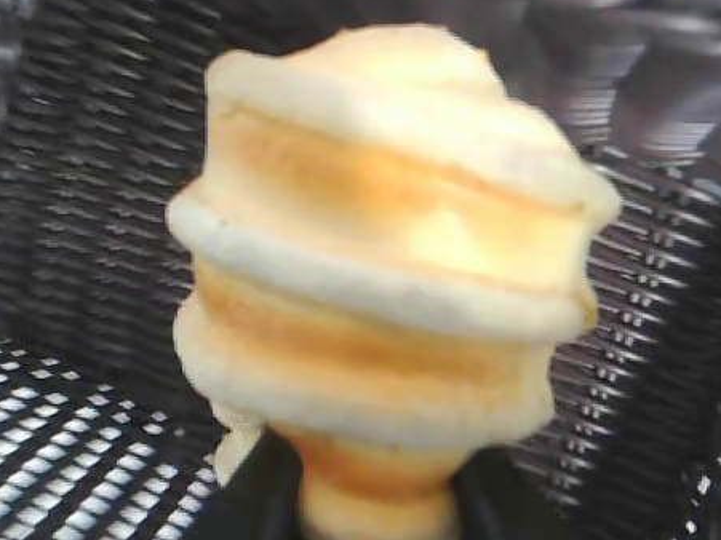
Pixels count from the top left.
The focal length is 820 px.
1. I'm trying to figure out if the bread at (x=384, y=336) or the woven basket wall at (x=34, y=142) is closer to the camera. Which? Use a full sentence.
Of the bread at (x=384, y=336) and the woven basket wall at (x=34, y=142), nearest the camera position is the bread.
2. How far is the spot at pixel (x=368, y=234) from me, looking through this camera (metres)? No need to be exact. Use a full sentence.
The spot at pixel (x=368, y=234) is at a depth of 0.08 m.
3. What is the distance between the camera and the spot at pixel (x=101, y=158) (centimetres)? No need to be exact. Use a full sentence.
The range from the camera to the spot at pixel (x=101, y=158) is 24 cm.
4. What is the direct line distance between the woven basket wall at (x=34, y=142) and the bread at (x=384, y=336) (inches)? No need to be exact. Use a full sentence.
The distance of the woven basket wall at (x=34, y=142) from the bread at (x=384, y=336) is about 8 in.
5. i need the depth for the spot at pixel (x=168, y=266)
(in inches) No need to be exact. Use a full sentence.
Along the camera's viewing axis, the spot at pixel (x=168, y=266) is 10 in out.
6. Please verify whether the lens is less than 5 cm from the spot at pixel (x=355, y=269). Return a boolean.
false
